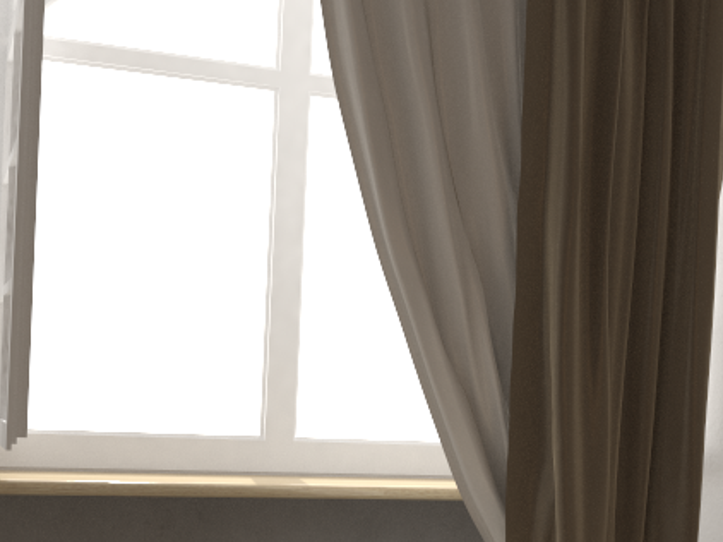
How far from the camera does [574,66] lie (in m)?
3.13

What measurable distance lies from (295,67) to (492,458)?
1.25m

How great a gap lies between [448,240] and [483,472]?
48 centimetres

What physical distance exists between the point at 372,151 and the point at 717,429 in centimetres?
112

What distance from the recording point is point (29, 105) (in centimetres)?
291

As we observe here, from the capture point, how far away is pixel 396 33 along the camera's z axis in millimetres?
3095

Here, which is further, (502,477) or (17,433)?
(502,477)

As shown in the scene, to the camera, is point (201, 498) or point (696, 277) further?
point (201, 498)

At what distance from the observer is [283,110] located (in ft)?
12.7

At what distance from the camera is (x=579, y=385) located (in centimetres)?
311

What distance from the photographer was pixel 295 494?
3.45 meters

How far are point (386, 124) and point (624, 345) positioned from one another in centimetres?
70

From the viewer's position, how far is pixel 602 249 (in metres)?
3.16

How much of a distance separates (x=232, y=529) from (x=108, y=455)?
348 mm

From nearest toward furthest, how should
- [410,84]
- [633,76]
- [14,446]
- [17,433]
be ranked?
1. [17,433]
2. [410,84]
3. [633,76]
4. [14,446]

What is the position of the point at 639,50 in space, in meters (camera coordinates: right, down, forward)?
(0.59, -0.46, 3.30)

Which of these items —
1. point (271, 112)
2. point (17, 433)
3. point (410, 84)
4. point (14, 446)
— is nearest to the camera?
point (17, 433)

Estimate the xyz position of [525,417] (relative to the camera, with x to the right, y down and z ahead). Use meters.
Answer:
(0.33, 0.30, 3.10)

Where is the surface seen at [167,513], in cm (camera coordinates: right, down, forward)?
(-46, 58, 357)

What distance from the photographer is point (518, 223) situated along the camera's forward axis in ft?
10.2

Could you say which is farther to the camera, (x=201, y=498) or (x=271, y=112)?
(x=271, y=112)

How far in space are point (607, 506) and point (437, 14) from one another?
106 centimetres

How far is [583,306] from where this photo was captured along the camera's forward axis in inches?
124
